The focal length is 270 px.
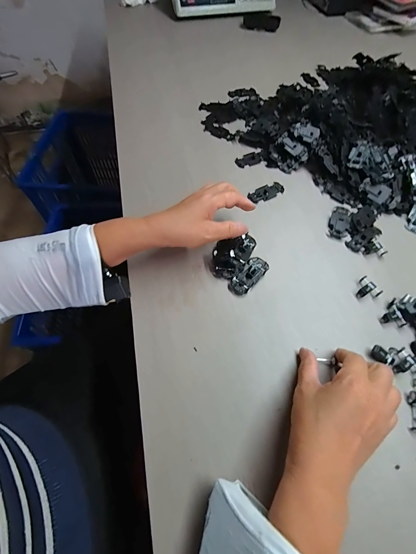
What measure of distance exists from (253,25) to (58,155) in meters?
0.945

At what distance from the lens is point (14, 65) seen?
1.506 m

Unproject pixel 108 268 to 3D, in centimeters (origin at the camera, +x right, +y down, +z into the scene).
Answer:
(-12.5, -1.1, 33.8)

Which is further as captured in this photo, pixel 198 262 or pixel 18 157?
pixel 18 157

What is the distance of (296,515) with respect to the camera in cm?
20.1

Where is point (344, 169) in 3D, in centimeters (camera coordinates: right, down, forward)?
(23.4, -18.4, 46.2)

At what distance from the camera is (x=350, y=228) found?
423mm

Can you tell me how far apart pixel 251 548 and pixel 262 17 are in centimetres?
120.0

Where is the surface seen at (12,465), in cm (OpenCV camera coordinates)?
(-20.5, 19.8, 28.1)

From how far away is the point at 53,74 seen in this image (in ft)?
5.115

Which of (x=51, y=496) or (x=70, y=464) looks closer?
(x=51, y=496)

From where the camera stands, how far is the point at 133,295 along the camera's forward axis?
0.357 meters

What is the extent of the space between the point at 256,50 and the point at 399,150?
54.1cm

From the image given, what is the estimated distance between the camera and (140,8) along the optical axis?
903 mm

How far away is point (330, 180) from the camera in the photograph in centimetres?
47.1

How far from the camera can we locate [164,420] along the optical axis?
0.303 metres

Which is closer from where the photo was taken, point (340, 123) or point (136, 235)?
point (136, 235)

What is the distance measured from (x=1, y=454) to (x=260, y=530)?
0.263 m

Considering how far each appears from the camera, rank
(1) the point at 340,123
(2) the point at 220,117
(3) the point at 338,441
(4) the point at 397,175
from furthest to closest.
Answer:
(2) the point at 220,117, (1) the point at 340,123, (4) the point at 397,175, (3) the point at 338,441

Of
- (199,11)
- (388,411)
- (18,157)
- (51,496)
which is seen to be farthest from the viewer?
(18,157)

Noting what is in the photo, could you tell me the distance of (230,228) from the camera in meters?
0.353

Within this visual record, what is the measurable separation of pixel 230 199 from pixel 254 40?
2.471 ft

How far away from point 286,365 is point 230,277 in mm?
134
